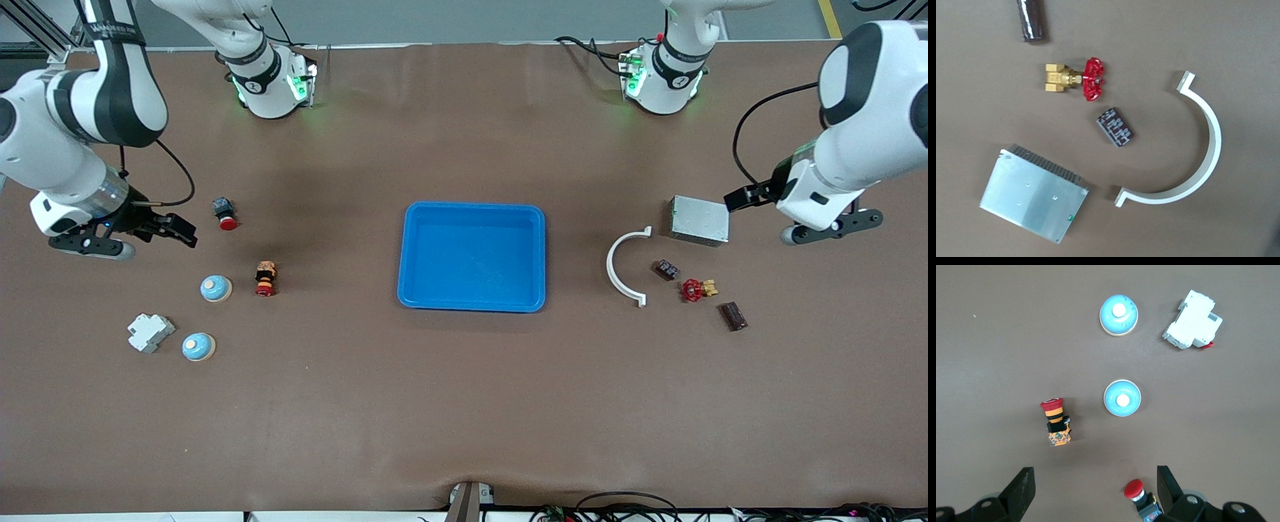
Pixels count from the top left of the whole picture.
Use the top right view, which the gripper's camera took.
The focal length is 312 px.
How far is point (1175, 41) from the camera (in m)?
0.38
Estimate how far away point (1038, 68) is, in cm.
41.2
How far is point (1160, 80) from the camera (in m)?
0.40
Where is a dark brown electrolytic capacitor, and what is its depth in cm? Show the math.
Position in the image: (1032, 12)
Edge pixels: (1019, 15), (1040, 11)
Apparent size = sqrt((1040 - 1019)**2 + (15 - 11)**2) = 21 px
Actual size ~ 2.5 cm
Depth = focal length * actual size / apparent size = 312 * 2.5 / 21 = 37.1 cm
